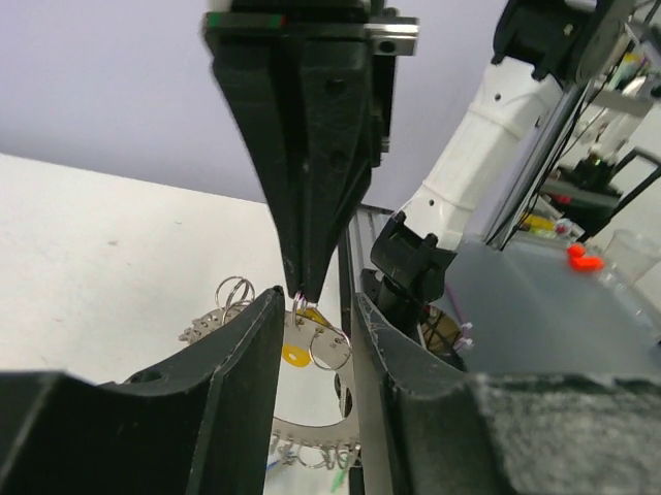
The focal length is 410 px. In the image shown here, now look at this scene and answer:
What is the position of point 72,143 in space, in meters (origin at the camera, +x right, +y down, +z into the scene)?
(-0.448, -0.190, 0.704)

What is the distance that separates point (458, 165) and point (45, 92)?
2.183 feet

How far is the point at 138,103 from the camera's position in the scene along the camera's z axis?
669 millimetres

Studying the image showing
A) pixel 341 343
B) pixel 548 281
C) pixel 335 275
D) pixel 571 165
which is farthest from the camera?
pixel 571 165

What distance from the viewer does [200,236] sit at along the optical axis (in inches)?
23.83

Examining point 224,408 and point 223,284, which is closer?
point 224,408

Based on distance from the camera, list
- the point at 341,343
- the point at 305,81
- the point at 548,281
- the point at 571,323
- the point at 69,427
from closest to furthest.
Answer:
the point at 69,427 < the point at 305,81 < the point at 341,343 < the point at 571,323 < the point at 548,281

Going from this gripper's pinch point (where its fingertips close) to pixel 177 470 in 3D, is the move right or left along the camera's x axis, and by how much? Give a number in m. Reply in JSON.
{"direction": "left", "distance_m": 0.016}

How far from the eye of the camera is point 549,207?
1.27 metres

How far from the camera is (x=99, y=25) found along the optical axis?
603 mm

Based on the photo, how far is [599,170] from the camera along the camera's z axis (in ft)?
4.05

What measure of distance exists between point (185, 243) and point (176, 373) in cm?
54.0

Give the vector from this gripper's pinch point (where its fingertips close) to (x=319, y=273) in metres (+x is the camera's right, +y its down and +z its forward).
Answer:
(0.001, -0.007, 0.048)

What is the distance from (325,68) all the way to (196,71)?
1.947 feet

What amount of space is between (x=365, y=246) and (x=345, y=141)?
1.753 ft

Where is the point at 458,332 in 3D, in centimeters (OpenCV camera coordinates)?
(18.0, 11.2, 56.4)

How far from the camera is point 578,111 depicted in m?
0.64

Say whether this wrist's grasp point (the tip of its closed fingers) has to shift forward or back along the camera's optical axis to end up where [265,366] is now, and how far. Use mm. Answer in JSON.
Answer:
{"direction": "back", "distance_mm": 41}

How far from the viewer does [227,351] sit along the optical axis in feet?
0.29

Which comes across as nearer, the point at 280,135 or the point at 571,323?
the point at 280,135

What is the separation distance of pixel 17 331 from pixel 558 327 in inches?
27.96

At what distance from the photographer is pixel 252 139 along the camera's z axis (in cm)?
16.3

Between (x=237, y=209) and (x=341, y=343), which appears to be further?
(x=237, y=209)

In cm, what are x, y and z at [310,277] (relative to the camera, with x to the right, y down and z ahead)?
(-0.9, 1.3, 19.9)

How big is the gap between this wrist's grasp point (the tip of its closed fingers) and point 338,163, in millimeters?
57

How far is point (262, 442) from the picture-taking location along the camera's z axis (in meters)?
0.11

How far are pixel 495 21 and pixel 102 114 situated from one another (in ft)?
2.12
